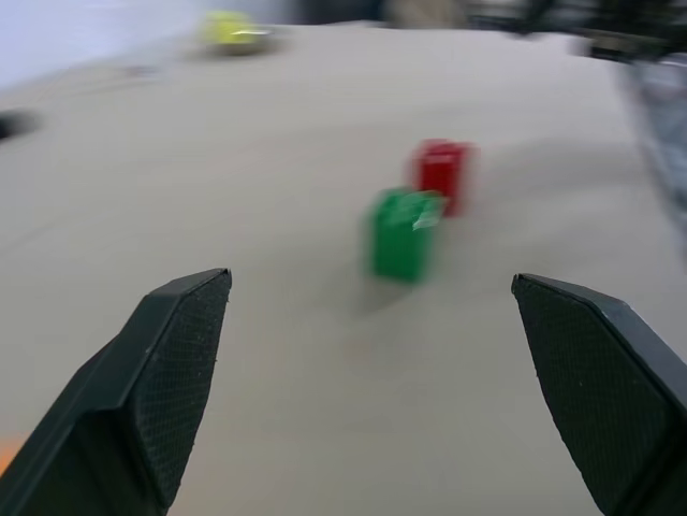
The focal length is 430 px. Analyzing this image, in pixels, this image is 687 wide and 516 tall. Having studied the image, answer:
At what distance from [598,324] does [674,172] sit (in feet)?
1.053

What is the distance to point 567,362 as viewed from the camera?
0.079 m

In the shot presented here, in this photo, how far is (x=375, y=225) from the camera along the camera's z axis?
0.225 metres

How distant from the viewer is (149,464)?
0.201 feet

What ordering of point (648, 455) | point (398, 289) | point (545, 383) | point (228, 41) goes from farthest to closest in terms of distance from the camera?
1. point (228, 41)
2. point (398, 289)
3. point (545, 383)
4. point (648, 455)

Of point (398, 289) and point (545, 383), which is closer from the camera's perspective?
point (545, 383)

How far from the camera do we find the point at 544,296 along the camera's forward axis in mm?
89

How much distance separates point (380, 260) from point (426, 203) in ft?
0.129

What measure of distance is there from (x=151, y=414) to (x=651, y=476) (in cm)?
7.3

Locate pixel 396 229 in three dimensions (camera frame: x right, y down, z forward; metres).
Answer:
(0.027, -0.016, 0.219)

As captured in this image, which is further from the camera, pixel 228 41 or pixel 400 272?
pixel 228 41

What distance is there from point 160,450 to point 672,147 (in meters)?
0.420

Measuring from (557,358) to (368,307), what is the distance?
13.7 centimetres

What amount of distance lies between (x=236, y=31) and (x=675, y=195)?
674 millimetres

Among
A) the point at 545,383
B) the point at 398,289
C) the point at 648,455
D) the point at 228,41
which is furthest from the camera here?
the point at 228,41

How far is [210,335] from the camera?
0.090 m

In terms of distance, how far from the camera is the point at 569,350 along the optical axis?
0.078m

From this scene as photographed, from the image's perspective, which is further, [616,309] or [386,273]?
[386,273]

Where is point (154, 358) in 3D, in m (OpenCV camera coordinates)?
(-0.028, 0.015, 0.062)

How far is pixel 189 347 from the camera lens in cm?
7.5

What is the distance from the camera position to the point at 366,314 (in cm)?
21.2

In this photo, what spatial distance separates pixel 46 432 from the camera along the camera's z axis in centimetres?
5.4

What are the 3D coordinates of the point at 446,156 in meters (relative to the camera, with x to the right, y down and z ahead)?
(0.065, -0.065, 0.267)
